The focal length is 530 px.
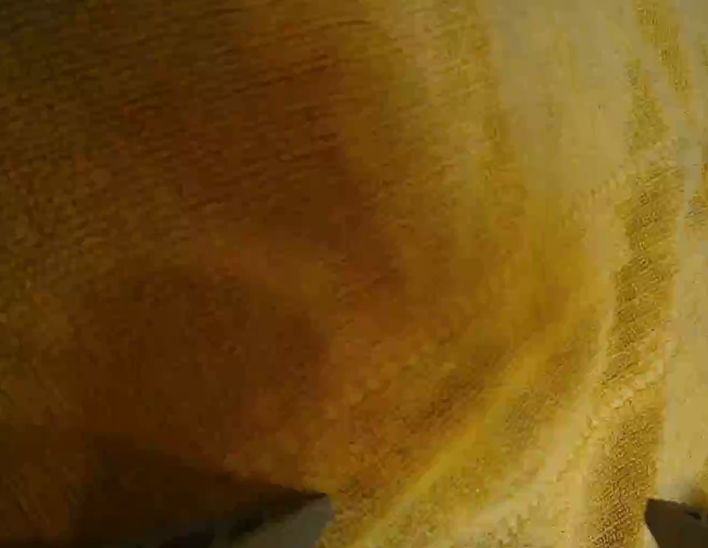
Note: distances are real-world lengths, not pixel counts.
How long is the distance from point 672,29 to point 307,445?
24.9 cm

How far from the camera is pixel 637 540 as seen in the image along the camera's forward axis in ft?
0.674

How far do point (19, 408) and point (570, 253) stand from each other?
0.161m

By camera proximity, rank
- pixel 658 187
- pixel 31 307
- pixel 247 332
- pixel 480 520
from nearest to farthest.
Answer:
pixel 31 307, pixel 247 332, pixel 480 520, pixel 658 187

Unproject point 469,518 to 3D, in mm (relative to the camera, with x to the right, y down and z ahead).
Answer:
(32, 72, 145)

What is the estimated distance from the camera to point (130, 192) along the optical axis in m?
0.098

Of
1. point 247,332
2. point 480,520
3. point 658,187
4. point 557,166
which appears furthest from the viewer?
point 658,187

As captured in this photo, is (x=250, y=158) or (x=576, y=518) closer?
(x=250, y=158)

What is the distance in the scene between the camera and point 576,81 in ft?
0.588

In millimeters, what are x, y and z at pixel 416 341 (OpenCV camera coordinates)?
(15, 17, 135)

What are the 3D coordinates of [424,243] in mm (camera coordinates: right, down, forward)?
(18, -9, 138)

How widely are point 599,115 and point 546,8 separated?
44 millimetres

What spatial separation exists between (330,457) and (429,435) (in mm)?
31

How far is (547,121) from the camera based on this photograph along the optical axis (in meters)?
0.169

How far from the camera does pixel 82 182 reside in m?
0.094

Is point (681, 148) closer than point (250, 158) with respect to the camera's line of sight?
No

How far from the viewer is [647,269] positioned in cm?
21.3

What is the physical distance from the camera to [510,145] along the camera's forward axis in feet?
0.517

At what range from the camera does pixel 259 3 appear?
11.3 cm

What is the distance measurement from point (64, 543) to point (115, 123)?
7.2 cm

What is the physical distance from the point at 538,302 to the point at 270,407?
9.7 cm

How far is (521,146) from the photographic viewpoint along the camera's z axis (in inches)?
6.33
